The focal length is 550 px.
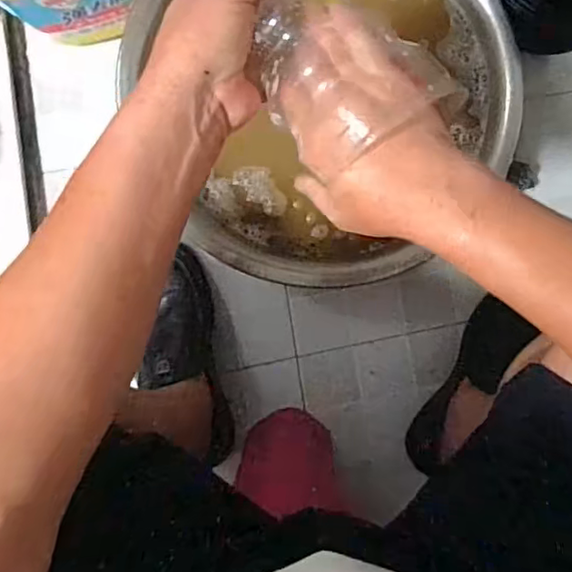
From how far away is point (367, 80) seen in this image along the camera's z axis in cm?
33.6

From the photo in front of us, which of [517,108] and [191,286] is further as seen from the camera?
[191,286]

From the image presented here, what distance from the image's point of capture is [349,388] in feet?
2.633

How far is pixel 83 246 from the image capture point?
1.048ft

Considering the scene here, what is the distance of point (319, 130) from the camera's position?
33.9 centimetres

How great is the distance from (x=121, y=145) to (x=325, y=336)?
1.699 feet

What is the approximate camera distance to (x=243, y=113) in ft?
1.148

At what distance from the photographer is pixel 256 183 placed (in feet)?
2.209

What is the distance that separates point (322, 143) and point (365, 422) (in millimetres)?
542

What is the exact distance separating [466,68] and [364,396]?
0.464 metres

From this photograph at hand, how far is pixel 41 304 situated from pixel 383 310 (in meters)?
0.541

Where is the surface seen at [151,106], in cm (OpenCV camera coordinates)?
(-7.6, -10.5, 31.9)

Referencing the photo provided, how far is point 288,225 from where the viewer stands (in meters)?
0.675

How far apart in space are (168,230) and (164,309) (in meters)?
0.394

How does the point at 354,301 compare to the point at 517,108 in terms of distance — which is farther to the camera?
the point at 354,301

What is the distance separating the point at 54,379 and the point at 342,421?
0.539 m

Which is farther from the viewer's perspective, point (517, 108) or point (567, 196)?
point (567, 196)

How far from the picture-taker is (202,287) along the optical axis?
30.43 inches

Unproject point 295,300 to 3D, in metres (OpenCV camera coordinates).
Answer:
(0.019, 0.013, 0.790)

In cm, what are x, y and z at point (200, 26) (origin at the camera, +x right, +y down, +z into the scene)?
(-5.1, -15.3, 31.2)

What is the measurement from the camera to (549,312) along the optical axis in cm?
29.1
